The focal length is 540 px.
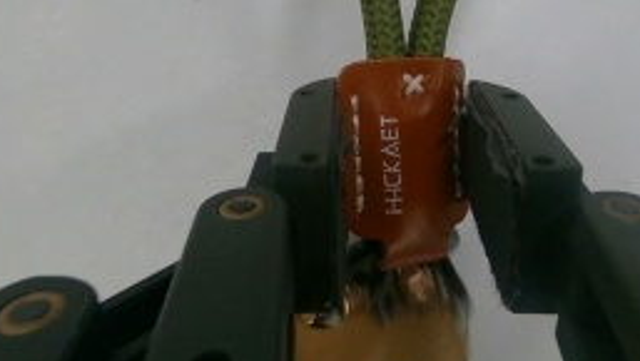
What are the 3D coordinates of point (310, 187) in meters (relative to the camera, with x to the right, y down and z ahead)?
(-0.001, 0.001, 0.079)

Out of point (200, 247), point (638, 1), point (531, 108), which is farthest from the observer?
point (638, 1)

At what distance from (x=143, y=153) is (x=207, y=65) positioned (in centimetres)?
2.6

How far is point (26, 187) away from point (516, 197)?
11.3 centimetres

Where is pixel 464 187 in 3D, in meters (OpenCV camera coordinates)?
(0.027, 0.001, 0.100)

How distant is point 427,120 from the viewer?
0.308 ft

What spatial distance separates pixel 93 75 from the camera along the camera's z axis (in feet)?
0.43

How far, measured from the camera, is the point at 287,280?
6.8 centimetres

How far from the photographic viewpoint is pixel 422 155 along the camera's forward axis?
0.10 m

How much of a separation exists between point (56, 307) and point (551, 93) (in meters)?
0.11

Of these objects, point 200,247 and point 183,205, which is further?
point 183,205

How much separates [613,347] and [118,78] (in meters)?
0.12

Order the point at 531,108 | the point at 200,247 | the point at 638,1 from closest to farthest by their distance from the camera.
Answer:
the point at 200,247 < the point at 531,108 < the point at 638,1

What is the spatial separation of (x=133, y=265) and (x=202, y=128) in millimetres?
37

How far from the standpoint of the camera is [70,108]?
0.430 feet

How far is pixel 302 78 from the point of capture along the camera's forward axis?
13.0 centimetres

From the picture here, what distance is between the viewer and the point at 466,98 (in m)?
0.10

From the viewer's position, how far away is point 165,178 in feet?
0.44

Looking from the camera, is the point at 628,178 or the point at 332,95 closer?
the point at 332,95

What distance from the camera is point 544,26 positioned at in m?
0.13

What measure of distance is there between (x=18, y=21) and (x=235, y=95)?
0.05m

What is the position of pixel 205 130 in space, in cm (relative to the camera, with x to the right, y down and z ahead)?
(-2.7, -1.2, 13.2)
